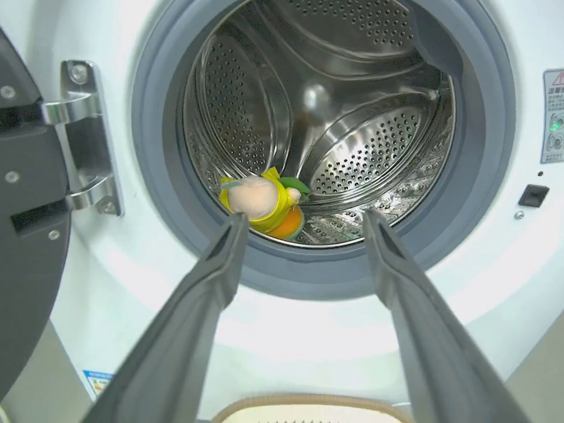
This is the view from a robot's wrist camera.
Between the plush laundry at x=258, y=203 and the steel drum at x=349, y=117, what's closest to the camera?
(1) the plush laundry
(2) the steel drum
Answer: 1
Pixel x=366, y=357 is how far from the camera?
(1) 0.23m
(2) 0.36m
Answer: 2
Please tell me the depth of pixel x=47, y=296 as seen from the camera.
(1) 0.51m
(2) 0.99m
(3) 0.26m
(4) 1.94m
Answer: 3
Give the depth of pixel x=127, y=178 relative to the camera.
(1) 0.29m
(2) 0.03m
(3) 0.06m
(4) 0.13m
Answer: 1
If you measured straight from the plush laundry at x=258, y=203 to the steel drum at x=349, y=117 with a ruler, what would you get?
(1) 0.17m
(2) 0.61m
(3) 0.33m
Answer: 3
